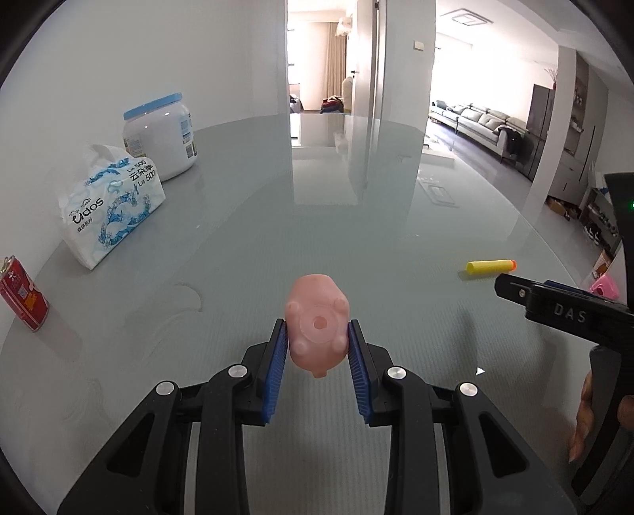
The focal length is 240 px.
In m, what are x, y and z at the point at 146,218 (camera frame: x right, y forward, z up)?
(-0.246, 0.284, 0.068)

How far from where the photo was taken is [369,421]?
6.4 centimetres

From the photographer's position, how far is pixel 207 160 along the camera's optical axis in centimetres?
43.6

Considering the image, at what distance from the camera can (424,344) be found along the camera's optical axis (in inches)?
6.21

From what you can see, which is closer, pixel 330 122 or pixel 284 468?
pixel 284 468

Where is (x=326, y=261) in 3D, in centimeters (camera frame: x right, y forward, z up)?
(0.8, 22.0, 0.3)

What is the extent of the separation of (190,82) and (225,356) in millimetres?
1607

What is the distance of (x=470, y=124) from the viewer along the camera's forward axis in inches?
143.32

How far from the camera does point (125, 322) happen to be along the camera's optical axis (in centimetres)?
16.4

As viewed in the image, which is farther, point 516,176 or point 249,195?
point 516,176

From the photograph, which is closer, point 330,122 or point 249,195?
point 249,195

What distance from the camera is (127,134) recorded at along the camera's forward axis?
0.285m

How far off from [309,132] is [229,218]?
0.414 m

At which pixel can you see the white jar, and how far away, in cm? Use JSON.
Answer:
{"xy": [161, 137], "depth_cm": 31.3}

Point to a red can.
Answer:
(24, 293)

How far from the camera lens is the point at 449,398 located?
65 millimetres

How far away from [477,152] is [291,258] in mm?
4662

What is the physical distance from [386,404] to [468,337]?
13.5 centimetres

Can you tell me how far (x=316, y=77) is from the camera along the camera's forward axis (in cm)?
435.9
